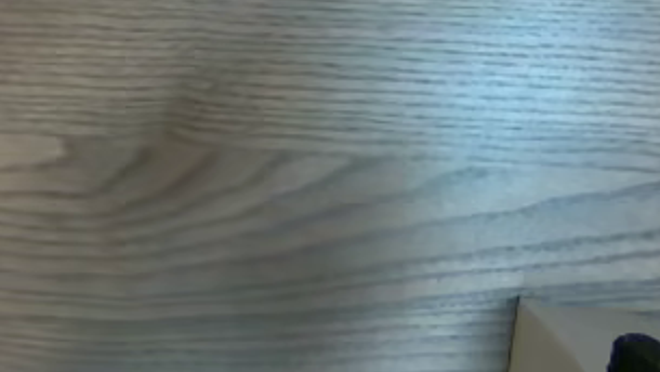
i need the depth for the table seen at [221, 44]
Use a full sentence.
Along the camera's viewing axis, the table seen at [221, 44] is 30 centimeters out.

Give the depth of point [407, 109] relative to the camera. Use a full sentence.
From where the picture was taken, point [407, 109] is about 31 centimeters away.

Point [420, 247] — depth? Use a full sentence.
Measured from the camera, point [420, 247] is 31 centimeters away.

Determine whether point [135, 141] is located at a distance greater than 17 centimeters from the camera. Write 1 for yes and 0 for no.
1

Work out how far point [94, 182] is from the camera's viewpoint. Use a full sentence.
Along the camera's viewing axis, point [94, 182] is 31 centimeters out.

